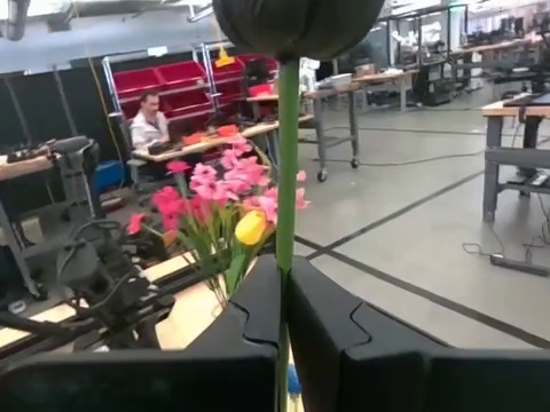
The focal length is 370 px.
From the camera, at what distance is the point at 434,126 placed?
18.630ft

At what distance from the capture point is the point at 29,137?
12.678 feet

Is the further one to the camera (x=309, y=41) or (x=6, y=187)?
(x=6, y=187)

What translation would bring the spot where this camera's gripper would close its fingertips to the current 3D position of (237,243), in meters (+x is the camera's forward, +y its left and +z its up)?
(0.380, 0.053, -0.031)

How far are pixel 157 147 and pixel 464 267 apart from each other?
2.72m

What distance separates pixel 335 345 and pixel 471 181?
4346 millimetres

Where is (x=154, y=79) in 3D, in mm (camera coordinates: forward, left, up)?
(4306, 1453, 1519)

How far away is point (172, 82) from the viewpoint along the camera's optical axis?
440.2 centimetres

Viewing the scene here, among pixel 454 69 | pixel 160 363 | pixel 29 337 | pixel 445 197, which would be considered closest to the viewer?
pixel 160 363

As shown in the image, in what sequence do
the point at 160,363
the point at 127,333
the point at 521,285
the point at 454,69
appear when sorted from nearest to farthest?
the point at 160,363
the point at 127,333
the point at 521,285
the point at 454,69

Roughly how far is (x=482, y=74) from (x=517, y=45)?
61.1 cm

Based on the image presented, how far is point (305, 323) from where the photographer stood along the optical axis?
78mm

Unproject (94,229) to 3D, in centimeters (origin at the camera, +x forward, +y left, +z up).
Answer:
(61.3, 31.3, -4.1)

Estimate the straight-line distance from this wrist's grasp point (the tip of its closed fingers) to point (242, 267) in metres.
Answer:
0.40

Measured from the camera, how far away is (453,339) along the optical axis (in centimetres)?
183.7

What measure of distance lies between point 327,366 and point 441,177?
14.482 feet

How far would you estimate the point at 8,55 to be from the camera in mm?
4087

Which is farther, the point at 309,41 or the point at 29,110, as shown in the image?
the point at 29,110

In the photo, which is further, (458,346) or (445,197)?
(445,197)

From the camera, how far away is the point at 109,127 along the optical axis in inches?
168.81

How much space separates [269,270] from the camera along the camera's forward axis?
0.09 metres

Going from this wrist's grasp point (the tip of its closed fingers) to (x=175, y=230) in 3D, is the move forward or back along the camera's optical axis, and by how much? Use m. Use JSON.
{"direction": "forward", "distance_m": 0.428}

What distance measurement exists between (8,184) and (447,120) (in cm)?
567.5

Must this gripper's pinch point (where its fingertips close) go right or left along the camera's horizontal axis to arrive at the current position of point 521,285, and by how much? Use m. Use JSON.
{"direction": "right", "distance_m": 1.399}

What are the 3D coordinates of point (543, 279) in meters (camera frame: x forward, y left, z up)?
(2.218, -1.544, -0.427)

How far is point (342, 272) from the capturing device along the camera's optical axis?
8.346 feet

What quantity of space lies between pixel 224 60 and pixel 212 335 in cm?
498.4
